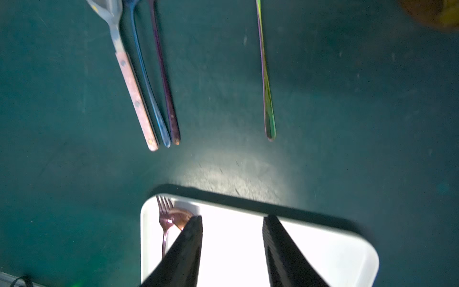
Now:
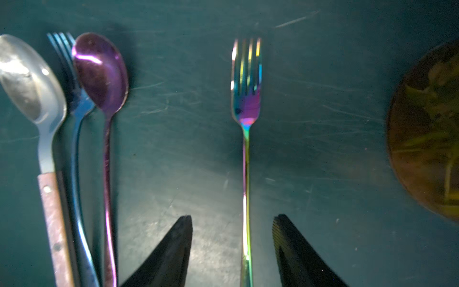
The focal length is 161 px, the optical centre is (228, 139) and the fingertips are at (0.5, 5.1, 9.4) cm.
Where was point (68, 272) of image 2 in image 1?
[146, 119]
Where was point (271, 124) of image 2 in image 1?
out of view
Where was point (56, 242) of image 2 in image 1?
[135, 100]
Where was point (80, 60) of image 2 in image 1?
out of view
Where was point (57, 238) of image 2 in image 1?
[135, 97]
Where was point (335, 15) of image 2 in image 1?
out of view
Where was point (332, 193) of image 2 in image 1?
[336, 29]
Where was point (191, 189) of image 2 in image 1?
[219, 50]
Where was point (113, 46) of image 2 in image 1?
out of view
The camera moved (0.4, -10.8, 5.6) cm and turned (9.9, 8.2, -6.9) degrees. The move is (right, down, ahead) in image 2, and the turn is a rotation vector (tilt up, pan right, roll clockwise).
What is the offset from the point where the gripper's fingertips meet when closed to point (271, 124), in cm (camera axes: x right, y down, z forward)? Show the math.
Match in image 1: out of view, so can't triangulate
Depth by eye ≈ 14.3 cm
Right of the camera = (x - centre x) * depth / focal length = (271 - 228) * 14.3 / 161 = 3.8 cm
Down from the camera = (y - centre y) * depth / focal length = (124 - 139) * 14.3 / 161 = -1.3 cm
Offset = (right, down, depth) - fingertips = (3.8, -1.3, 14.3) - (0.5, 5.1, 9.4) = (3.3, -6.4, 4.9) cm
Would the fingertips close on that exact spot? no
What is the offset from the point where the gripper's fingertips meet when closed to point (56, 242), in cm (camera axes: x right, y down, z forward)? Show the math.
Match in image 1: (135, 100)
Lens distortion: small, but non-square pixels can throw off triangulation
Depth by eye ≈ 13.4 cm
Right of the camera ≈ -14.4 cm
Down from the camera ≈ 8.0 cm
Offset = (right, down, depth) - fingertips = (-14.4, 8.0, 13.4) - (0.5, 5.1, 9.4) = (-14.9, 2.9, 4.0) cm
Would the fingertips close on that exact spot? no
